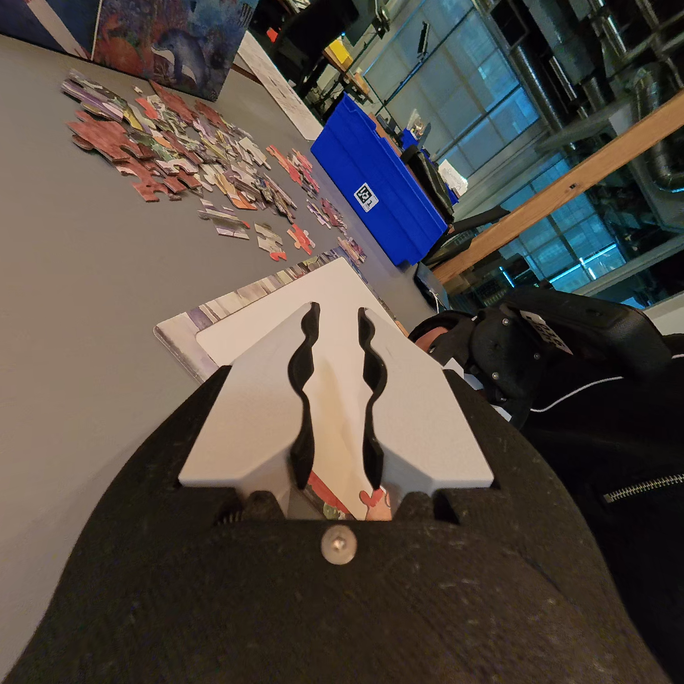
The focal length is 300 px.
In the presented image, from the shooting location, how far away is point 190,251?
20.0cm

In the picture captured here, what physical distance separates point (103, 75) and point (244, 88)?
11.45 inches

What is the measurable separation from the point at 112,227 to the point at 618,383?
460 millimetres

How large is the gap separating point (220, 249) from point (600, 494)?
37.3 cm

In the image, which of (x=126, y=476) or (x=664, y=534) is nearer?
(x=126, y=476)

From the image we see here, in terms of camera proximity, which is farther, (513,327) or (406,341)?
(513,327)

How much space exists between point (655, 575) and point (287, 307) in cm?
31.5

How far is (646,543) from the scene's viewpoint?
212mm

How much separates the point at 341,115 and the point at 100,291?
0.515 metres

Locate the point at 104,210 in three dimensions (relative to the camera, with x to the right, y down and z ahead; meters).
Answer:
(-0.133, -0.074, 0.168)

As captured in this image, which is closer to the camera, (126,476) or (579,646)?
(579,646)

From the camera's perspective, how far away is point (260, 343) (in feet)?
0.348

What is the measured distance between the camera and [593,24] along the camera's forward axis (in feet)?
9.898

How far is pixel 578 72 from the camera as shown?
363.4cm

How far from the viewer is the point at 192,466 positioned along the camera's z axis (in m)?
0.067

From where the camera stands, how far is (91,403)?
0.120 meters

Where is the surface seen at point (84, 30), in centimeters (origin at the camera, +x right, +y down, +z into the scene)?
(-17.7, -21.5, 20.6)

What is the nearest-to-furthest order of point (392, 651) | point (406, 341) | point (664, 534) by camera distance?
point (392, 651) → point (406, 341) → point (664, 534)

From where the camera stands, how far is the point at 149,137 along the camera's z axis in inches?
8.66

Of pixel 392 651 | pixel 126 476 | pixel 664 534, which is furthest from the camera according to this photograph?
pixel 664 534

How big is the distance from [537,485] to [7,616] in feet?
0.460

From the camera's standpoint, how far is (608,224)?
14.977 ft

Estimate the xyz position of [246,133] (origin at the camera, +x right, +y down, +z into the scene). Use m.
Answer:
(-0.117, -0.257, 0.368)
